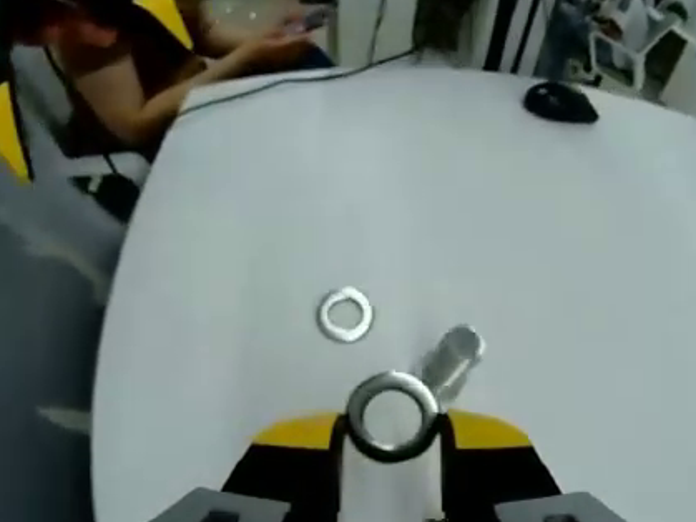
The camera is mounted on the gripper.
Operator: depth of point x=113, y=285
Roughly is fine.
Robot: 0.24 m
Operator: Point x=455, y=150 is how far from the camera? Roughly is fine.
Robot: 0.31 m
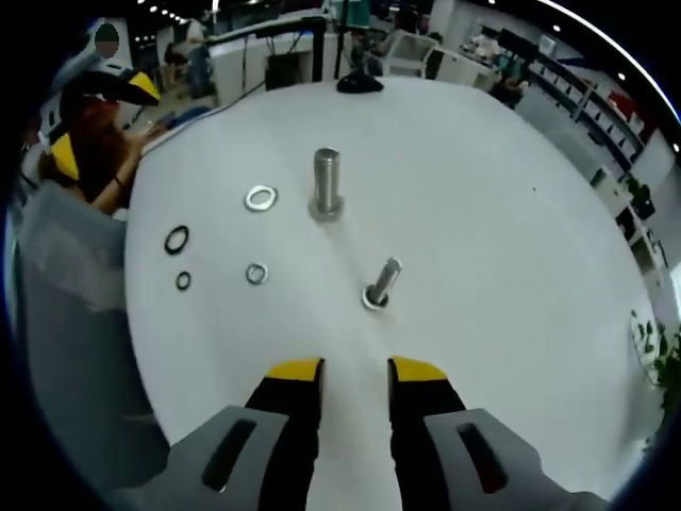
Operator: depth of point x=497, y=232
Roughly is fine.
Robot: 0.22 m
Operator: Point x=343, y=145 is how far from the camera? Roughly is fine.
Robot: 0.27 m
